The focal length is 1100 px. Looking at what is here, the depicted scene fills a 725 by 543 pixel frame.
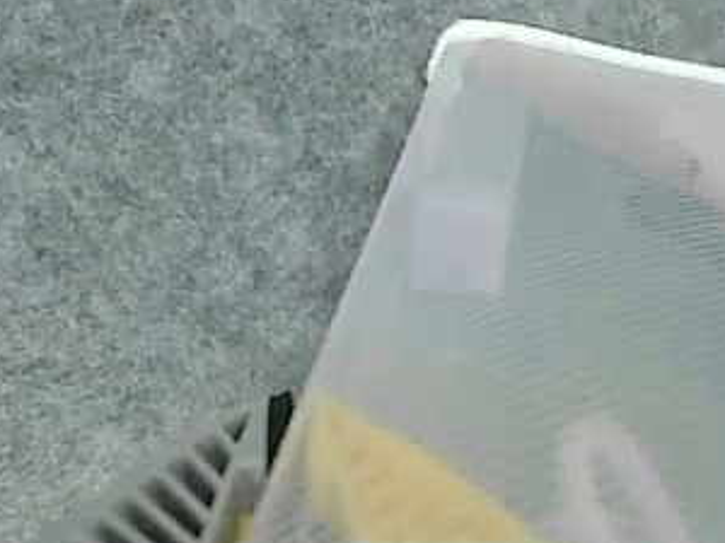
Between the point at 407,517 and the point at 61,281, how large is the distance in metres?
0.18

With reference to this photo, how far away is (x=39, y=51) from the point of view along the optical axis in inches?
9.14

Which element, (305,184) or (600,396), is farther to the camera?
(305,184)

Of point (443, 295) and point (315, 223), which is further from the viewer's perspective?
point (315, 223)

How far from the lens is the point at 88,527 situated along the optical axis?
78 mm

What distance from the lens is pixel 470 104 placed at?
197 millimetres

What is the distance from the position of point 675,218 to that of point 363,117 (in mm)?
79

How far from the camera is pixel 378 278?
198 millimetres

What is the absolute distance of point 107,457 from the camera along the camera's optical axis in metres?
0.26

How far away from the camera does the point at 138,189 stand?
24.2cm

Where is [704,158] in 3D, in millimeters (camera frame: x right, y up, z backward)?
(59, 20, -190)

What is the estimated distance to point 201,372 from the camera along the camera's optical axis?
25.4cm

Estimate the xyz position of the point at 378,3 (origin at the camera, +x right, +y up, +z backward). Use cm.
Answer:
(0.3, 5.8, -23.8)

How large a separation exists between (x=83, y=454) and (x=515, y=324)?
0.387ft

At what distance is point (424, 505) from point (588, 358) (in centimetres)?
11.2

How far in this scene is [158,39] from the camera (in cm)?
23.4

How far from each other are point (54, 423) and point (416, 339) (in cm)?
10.6

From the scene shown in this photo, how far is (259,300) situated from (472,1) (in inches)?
3.22

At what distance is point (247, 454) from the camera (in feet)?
0.30

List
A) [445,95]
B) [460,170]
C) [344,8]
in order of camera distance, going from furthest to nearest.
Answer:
[344,8] → [445,95] → [460,170]

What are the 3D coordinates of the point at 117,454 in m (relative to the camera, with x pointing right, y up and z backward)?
(-0.057, -0.043, -0.255)

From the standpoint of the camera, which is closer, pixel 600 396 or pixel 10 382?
pixel 600 396

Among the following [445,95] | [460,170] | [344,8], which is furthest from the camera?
[344,8]
